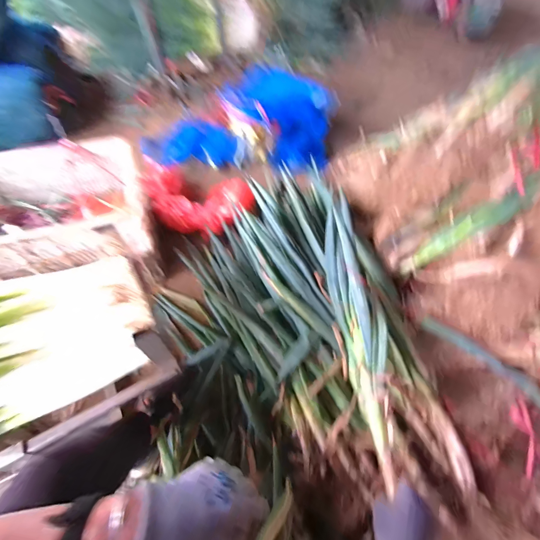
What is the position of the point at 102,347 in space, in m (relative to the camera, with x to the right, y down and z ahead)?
(-0.336, 0.156, 0.539)

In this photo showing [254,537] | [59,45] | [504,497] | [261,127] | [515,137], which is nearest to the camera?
[254,537]

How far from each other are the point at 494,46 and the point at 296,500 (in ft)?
9.639

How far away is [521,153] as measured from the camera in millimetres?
633

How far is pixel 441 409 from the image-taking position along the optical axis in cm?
61.0

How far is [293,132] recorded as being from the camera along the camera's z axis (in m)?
1.145

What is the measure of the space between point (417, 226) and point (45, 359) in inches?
35.70

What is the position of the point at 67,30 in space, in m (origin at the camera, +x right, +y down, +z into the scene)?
(-1.105, -1.306, 1.466)

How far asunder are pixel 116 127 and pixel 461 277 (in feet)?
5.308

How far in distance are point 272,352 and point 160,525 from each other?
44.0 cm

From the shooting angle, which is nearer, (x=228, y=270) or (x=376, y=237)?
(x=376, y=237)

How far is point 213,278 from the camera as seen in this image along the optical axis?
2.857 feet

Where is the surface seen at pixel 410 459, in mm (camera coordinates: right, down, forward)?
(313, 421, 598)

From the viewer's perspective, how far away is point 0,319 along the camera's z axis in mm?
501

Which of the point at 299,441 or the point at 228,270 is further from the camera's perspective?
the point at 228,270

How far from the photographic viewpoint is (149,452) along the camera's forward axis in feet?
1.983

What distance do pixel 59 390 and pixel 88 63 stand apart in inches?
73.43

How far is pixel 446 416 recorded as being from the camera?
60.5 cm

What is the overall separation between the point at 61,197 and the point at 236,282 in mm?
622

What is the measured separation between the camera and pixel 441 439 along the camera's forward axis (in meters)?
0.620

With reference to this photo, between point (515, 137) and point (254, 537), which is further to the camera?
point (515, 137)

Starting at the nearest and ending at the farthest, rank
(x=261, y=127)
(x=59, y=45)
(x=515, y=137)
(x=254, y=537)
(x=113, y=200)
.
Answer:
(x=254, y=537) → (x=515, y=137) → (x=113, y=200) → (x=261, y=127) → (x=59, y=45)

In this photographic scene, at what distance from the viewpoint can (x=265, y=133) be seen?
1100mm
